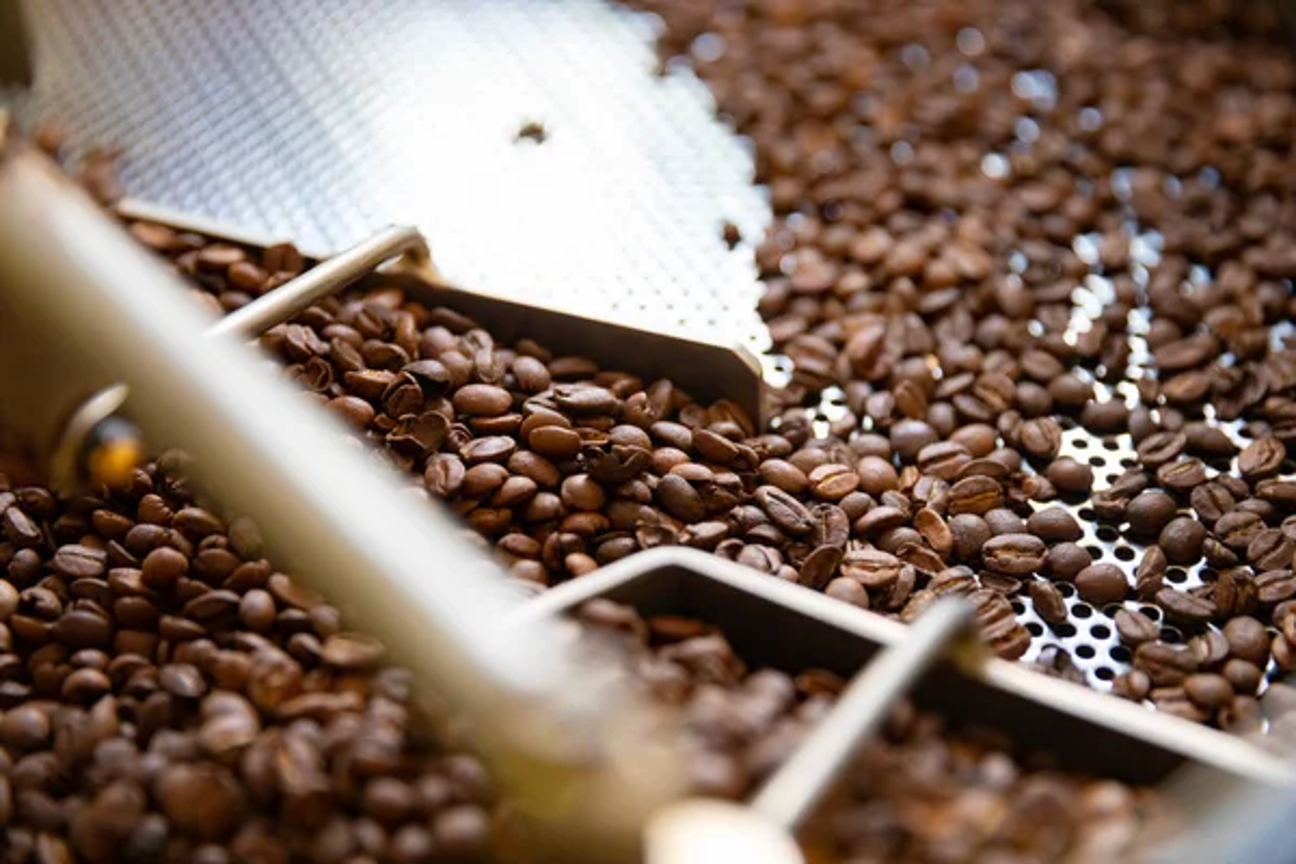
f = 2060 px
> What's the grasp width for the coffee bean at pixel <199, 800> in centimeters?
0.9
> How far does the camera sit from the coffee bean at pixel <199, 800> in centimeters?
25.5
